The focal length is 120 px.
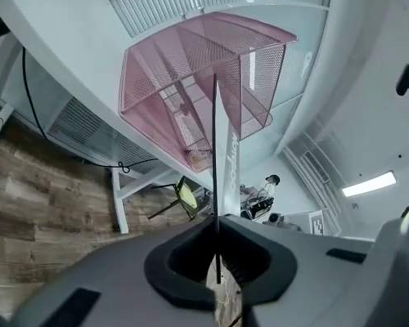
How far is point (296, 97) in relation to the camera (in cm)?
122.4

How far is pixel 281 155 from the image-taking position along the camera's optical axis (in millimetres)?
3168

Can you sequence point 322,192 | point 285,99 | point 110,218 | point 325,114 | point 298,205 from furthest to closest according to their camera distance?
1. point 298,205
2. point 322,192
3. point 325,114
4. point 285,99
5. point 110,218

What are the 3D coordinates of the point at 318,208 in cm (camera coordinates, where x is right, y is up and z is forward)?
(310.5, -129.4, 254.0)

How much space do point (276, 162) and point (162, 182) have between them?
2993 mm

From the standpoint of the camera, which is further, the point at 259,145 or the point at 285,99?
the point at 259,145

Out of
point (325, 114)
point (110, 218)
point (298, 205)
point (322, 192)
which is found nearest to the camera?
point (110, 218)

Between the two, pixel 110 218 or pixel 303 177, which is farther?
pixel 303 177

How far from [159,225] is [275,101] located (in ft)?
6.25

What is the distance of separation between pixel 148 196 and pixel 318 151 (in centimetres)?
364.7

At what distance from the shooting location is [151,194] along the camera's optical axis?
4.789ft

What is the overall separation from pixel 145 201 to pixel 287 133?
2.66 metres

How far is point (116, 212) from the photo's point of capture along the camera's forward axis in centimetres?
86.3

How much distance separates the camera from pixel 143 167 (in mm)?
1266

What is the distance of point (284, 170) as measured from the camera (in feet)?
10.00

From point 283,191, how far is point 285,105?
2.46m

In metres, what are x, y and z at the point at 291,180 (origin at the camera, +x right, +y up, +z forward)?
(2.387, -0.495, 2.947)

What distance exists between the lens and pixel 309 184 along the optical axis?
2.52 m

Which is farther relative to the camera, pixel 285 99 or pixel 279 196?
pixel 279 196

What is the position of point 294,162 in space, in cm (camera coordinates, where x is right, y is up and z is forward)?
(234.3, -1.7, 275.4)

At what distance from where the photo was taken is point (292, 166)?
9.939ft

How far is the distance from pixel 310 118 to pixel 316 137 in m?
0.61

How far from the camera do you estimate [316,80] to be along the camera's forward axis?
3.362ft
